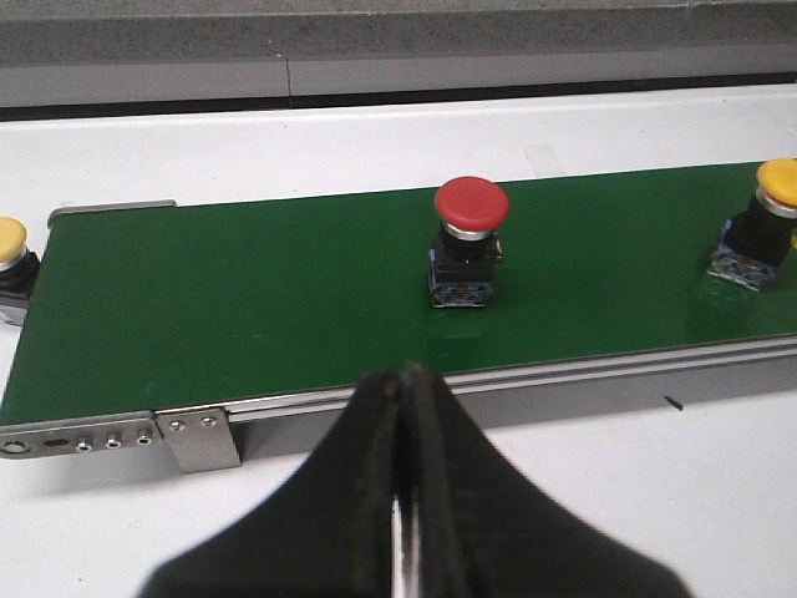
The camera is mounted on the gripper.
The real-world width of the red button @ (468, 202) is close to 4 cm.
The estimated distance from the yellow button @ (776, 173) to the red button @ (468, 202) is 18 cm.
